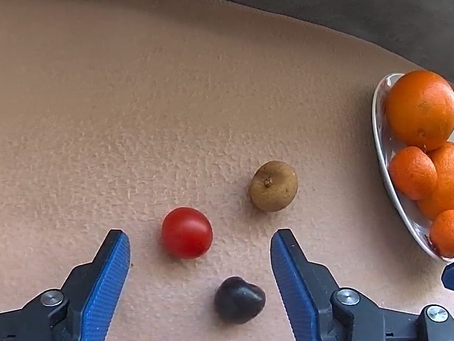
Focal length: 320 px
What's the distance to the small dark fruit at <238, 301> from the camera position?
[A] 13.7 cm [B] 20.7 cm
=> A
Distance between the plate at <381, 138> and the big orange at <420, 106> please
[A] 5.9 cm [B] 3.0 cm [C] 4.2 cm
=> C
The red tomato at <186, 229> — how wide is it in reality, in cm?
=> 2.3 cm.
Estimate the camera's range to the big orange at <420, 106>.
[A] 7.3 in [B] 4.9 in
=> A
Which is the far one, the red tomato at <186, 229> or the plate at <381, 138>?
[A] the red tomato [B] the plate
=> B
